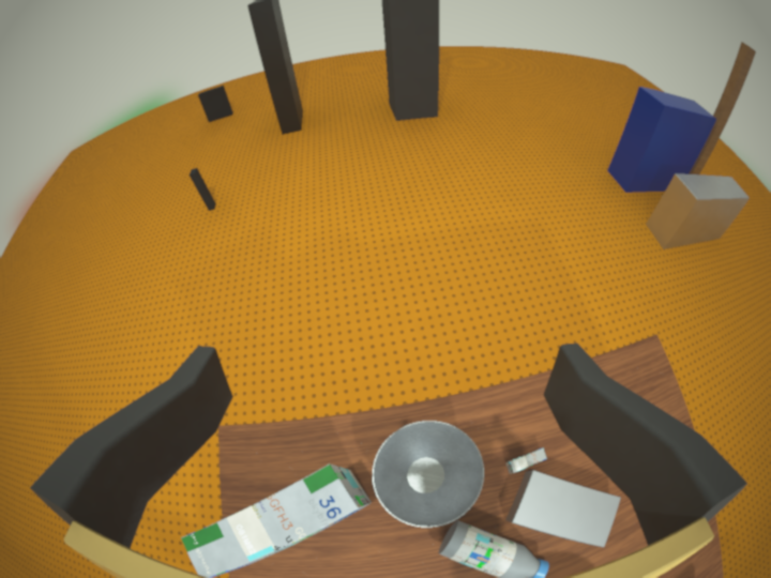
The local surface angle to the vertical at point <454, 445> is 34 degrees.
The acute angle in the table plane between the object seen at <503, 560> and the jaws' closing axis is 30 degrees.
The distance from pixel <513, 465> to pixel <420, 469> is 127 mm.
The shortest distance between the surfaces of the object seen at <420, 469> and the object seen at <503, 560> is 18 mm.
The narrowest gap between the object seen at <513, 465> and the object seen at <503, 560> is 88 mm.
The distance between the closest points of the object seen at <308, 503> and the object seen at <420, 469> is 16 mm.
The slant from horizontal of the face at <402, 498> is 52 degrees.
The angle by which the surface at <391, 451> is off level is 60 degrees.
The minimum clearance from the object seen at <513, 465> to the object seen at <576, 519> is 6 mm.
